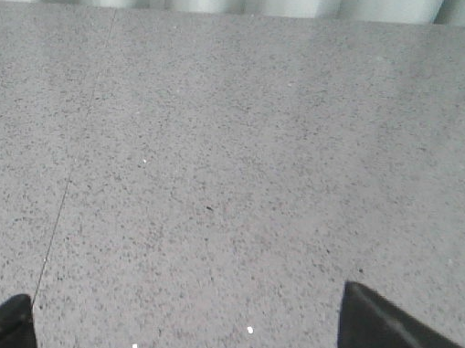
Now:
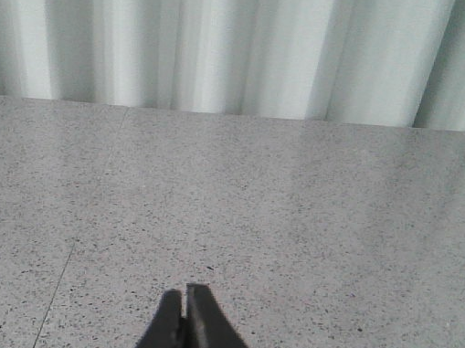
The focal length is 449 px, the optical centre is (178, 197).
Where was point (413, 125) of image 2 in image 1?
[435, 21]
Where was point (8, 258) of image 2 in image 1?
out of view
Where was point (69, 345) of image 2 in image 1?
[69, 298]
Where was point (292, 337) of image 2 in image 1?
[292, 281]
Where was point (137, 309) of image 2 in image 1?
[135, 257]
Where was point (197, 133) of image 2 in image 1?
[195, 42]
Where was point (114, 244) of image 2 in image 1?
[109, 184]
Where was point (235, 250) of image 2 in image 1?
[235, 186]
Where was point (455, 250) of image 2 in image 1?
out of view
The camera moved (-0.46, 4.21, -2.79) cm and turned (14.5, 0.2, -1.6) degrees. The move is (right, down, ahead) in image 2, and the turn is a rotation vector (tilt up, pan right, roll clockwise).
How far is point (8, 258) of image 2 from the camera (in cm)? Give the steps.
In image 1: out of view, so can't triangulate
Depth ≈ 38.4 cm
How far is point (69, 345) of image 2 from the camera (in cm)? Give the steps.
In image 1: (69, 298)
Lens distortion: small
Corrected for the turn = (69, 298) rotated by (-14.5, -0.2, 1.6) degrees = (52, 424)
Disparity in y = 424 - 345 = 79 px
Pixels from centre = 424 - 197 = 227 px
Depth = (focal length * move down - pixels from centre * move ahead) / disparity = (449 * 4.21 - 227 * (-2.79)) / 79 = (1890.29 - (-633.33)) / 79 = 2523.62 / 79 = 31.9 cm
